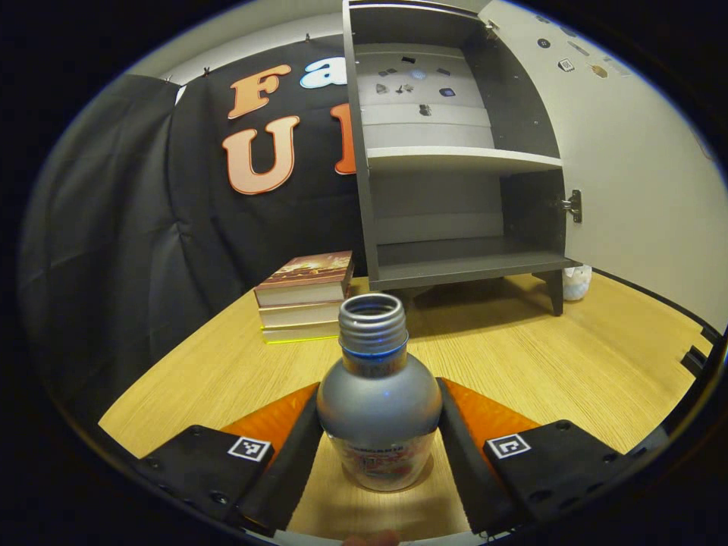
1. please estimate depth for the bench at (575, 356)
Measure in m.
0.255
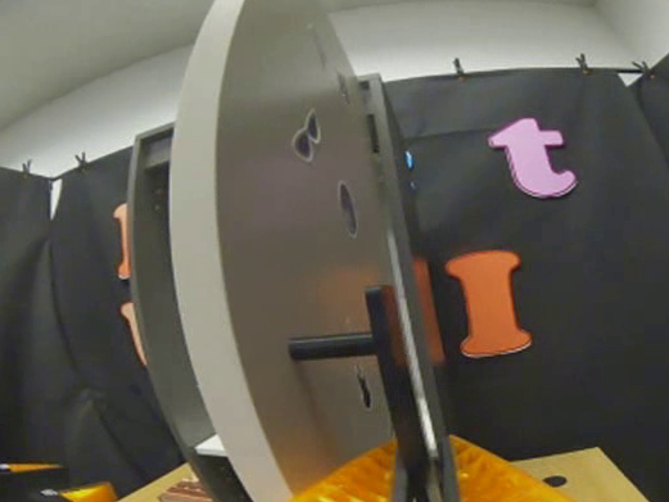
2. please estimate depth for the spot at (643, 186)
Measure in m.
0.737
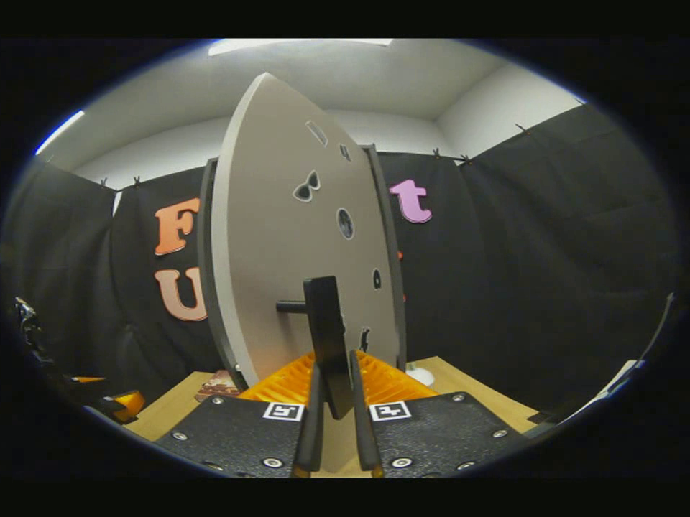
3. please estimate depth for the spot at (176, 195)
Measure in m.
0.805
